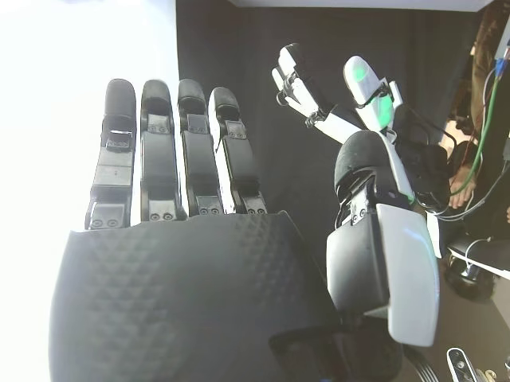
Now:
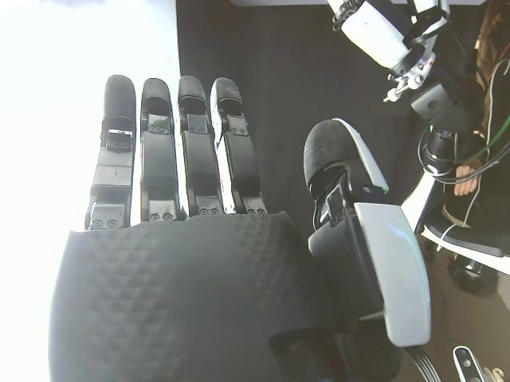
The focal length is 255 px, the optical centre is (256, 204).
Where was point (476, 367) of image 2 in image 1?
[469, 368]
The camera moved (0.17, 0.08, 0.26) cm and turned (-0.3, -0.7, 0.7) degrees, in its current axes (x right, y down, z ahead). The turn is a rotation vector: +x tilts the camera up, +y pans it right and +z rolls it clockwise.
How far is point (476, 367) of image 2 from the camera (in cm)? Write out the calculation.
In image 1: (469, 368)
Lens distortion: too large to triangulate
Estimated depth ≈ 26.0 cm
